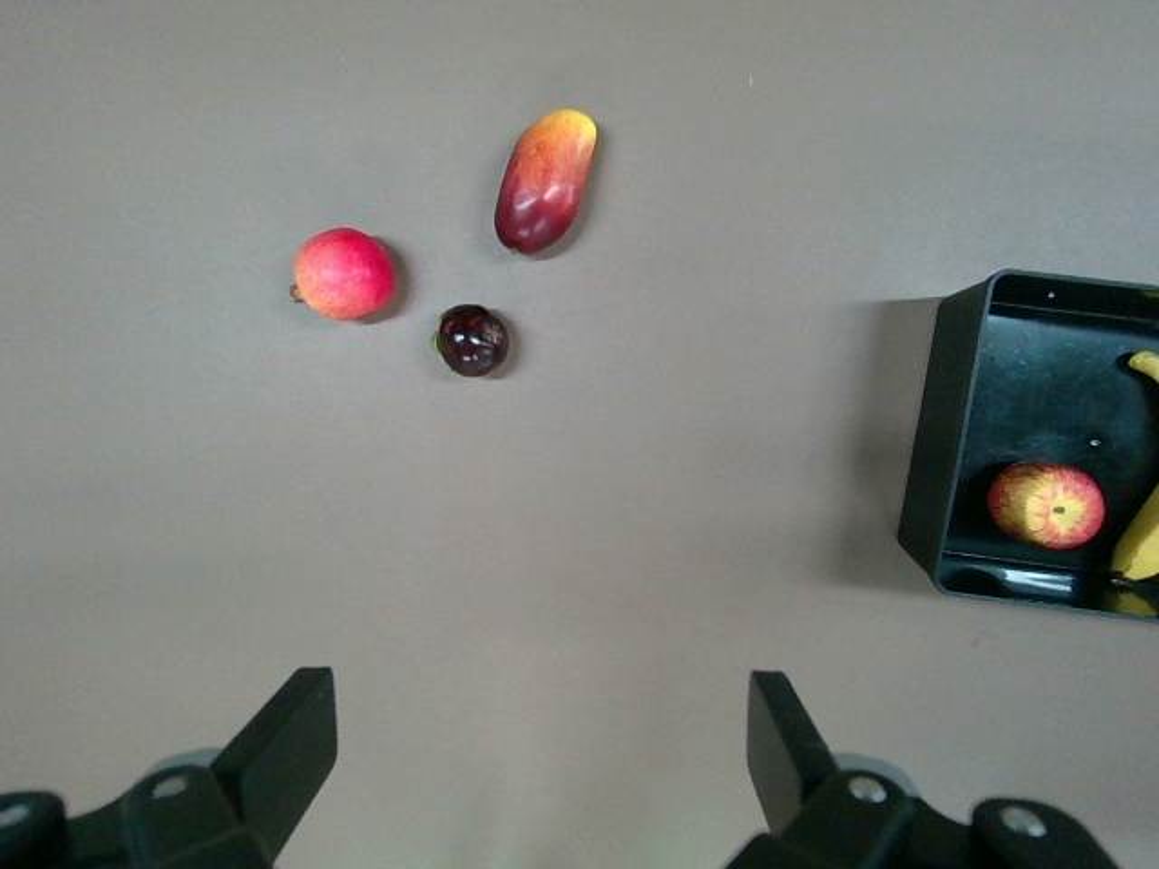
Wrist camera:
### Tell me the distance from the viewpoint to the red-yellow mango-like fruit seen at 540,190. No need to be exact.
Looks like 551 millimetres.

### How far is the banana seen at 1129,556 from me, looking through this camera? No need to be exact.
Roughly 571 millimetres.

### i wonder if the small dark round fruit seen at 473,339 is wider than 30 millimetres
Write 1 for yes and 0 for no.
1

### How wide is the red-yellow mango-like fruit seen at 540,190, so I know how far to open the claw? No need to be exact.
Looks like 62 millimetres.

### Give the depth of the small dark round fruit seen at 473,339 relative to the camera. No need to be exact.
About 574 millimetres from the camera.

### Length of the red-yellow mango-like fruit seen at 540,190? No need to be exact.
It comes to about 118 millimetres.

